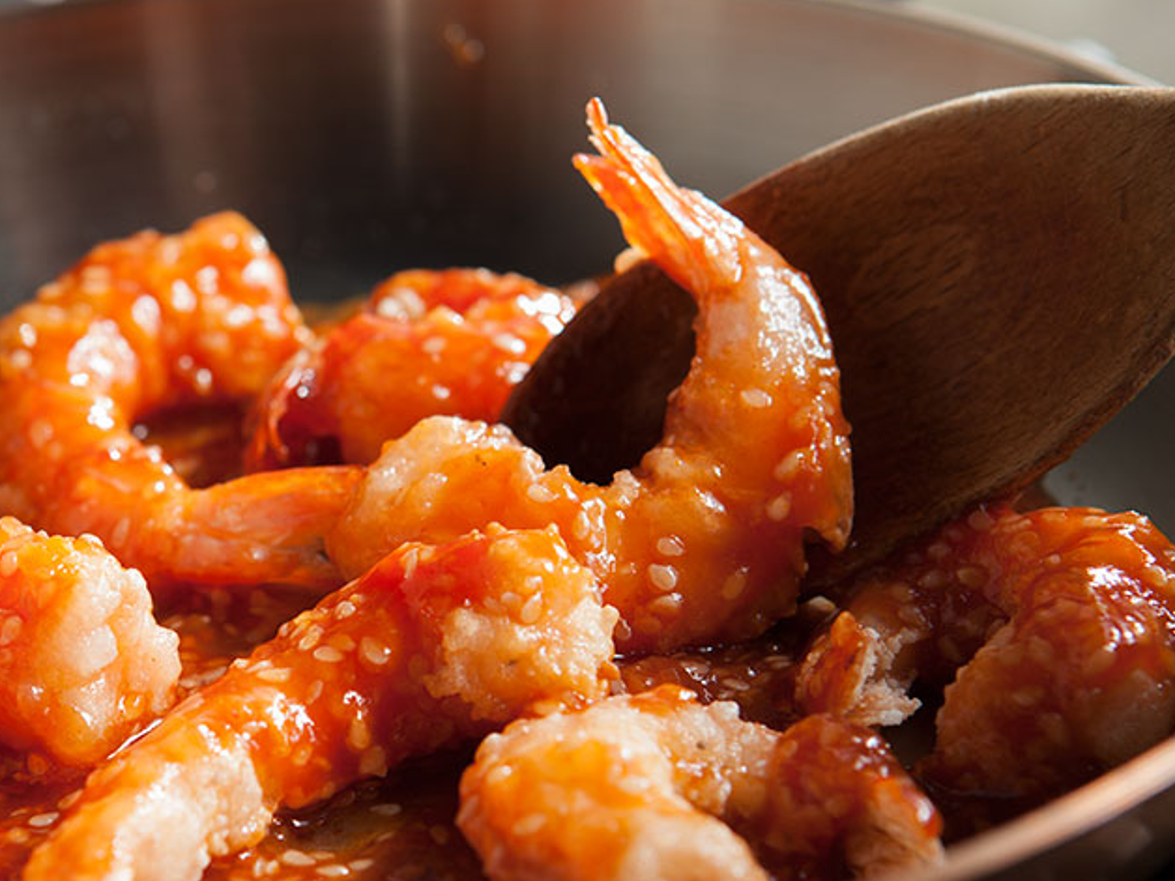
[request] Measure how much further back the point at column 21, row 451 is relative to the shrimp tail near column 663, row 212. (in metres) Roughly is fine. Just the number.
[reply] 0.05
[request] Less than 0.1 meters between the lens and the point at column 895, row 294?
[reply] No
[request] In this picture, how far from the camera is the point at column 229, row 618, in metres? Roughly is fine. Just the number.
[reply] 0.31
